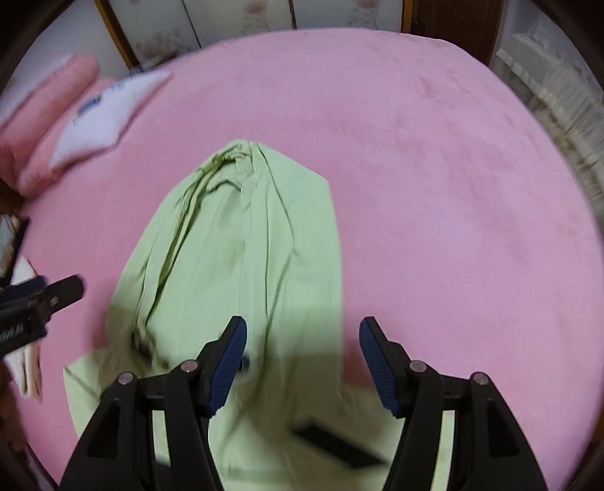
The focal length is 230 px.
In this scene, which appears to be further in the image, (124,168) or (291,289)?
(124,168)

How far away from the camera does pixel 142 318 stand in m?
0.190

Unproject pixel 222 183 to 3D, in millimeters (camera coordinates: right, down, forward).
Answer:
(-92, -87, 246)

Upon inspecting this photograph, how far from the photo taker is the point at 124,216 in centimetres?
28.7

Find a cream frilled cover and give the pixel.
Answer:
(559,98)

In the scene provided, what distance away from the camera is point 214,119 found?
0.344 m

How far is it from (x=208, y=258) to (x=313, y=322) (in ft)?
0.385

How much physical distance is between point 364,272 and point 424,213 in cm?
9.4

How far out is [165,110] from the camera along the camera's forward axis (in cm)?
41.7

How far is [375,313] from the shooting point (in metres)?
0.187

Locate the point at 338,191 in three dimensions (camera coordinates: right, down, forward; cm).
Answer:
(3.8, -7.3, 24.0)

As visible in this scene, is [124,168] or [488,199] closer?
[488,199]

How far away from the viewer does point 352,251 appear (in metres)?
0.212

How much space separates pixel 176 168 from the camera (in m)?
0.305

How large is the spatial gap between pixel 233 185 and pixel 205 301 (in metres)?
0.130

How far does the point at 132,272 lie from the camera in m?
0.212

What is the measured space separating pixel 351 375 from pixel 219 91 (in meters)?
0.571
